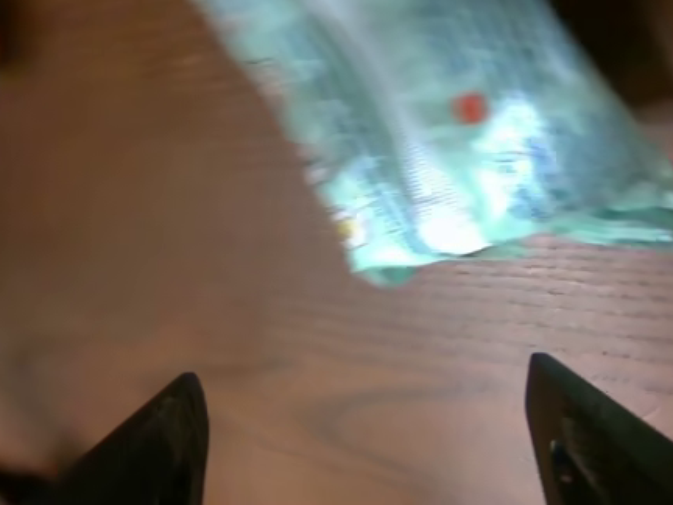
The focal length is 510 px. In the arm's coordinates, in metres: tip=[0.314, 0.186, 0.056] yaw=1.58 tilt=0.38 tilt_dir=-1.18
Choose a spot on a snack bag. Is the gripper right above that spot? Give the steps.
Snack bag: at (475, 148)
Going straight down, the gripper lands at: (408, 281)
Gap right in the picture: about 0.012 m
Gap up in the picture: about 0.039 m
Picture right, in the arm's axes = (cos(yaw), sin(yaw)) = (cos(1.58), sin(1.58)) = (-0.009, 1.000)
Picture up, in the arm's axes = (-sin(yaw), cos(yaw)) = (-1.000, -0.009)
Move = gap right * picture right + gap up * picture up = 0.012 * (-0.009, 1.000) + 0.039 * (-1.000, -0.009) = (-0.039, 0.012) m
New position = tip + move = (0.314, 0.186) + (-0.039, 0.012) = (0.275, 0.198) m
Distance to move = sqrt((-0.039)^2 + 0.012^2) = 0.041 m
Lined up (within 0.02 m)? 0.041 >= 0.02, so no
